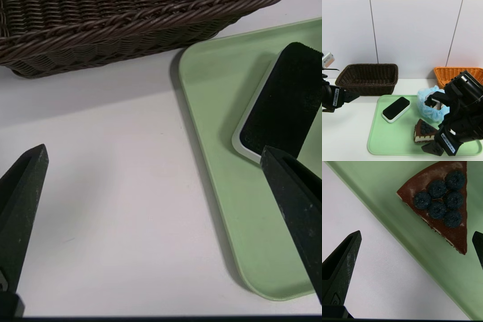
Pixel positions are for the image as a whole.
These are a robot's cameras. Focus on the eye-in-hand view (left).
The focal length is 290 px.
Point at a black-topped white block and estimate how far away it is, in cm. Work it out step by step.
Location: (286, 101)
Opposite edges: (257, 163), (309, 47)
Size in the image = √((309 − 257)² + (163 − 47)²) = 127 px
Physical size ≈ 13.1 cm
Depth = focal length × physical size / size in the image = 290 × 13.1 / 127 = 29.9 cm
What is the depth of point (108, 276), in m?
0.269
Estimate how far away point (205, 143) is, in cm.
29.8
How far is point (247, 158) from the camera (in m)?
0.294
